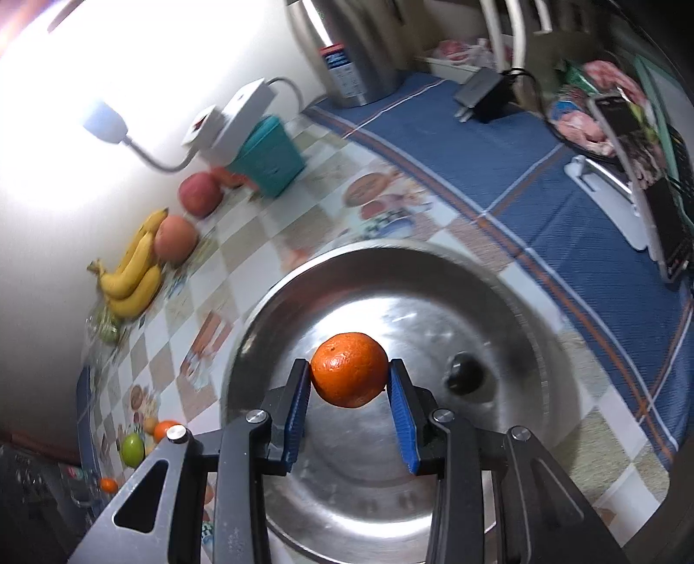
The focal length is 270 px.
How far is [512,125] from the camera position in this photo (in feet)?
0.714

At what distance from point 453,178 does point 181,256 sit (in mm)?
374

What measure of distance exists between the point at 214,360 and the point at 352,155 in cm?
28.3

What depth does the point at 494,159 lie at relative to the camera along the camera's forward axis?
0.211 metres

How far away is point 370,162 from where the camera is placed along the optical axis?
27.1 centimetres

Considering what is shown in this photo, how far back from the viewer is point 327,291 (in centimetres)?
21.2

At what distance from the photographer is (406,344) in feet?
0.608

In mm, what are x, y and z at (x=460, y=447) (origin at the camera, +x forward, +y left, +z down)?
(61, -32, 42)

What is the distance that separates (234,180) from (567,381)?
461 millimetres

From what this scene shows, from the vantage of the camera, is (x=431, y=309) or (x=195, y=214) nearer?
(x=431, y=309)

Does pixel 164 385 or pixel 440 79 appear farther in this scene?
pixel 440 79

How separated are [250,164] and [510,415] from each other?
1.098 ft

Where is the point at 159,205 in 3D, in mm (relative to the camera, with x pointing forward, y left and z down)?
(384, 345, -172)

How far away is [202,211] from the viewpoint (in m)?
0.364

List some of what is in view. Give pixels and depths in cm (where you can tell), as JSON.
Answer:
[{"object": "metal kettle", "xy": [351, 48]}, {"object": "charger", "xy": [484, 98], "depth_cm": 20.3}, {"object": "food basket", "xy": [581, 127]}]

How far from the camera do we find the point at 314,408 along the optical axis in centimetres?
19.3

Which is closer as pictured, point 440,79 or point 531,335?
point 531,335

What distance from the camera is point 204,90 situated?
0.296m
